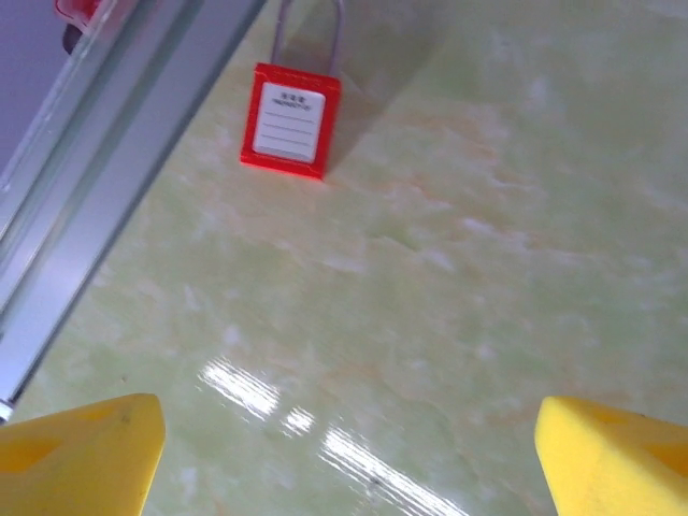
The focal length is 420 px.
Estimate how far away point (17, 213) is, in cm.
24.1
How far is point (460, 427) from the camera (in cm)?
22.6
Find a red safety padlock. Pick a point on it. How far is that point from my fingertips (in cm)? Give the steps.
Where the fingertips would meet: at (348, 389), depth ≈ 9.5 cm
Red safety padlock: at (292, 110), depth ≈ 18.6 cm
Forward = object depth − fingertip depth = 18.6 − 9.5 = 9.1 cm
Right of the fingertips ≈ -2.4 cm
Down from the fingertips ≈ -9.5 cm
Straight-line distance = √(forward² + right² + down²) = √(9.1² + (-2.4)² + (-9.5)²) = 13.4 cm
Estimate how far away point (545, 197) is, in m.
0.210
